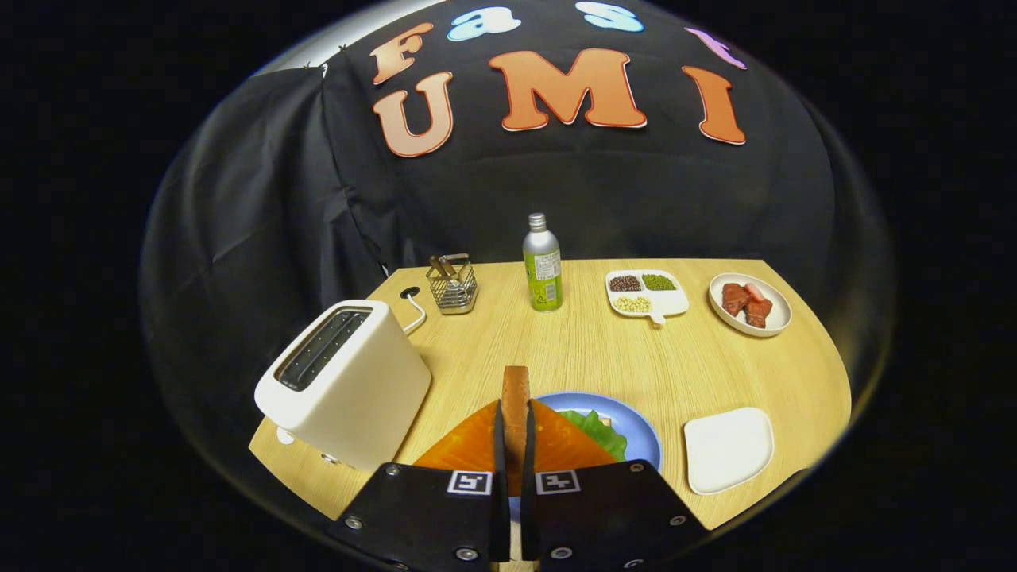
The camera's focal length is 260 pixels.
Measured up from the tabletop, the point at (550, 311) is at 0 mm.
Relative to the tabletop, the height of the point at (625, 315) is 0 mm.
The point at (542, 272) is 102 mm above the tabletop.
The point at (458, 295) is 41 mm above the tabletop.
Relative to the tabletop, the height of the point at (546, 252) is 142 mm.
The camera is 322 mm above the tabletop.
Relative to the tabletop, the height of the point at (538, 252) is 144 mm.
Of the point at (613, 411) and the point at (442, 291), the point at (442, 291) is higher.
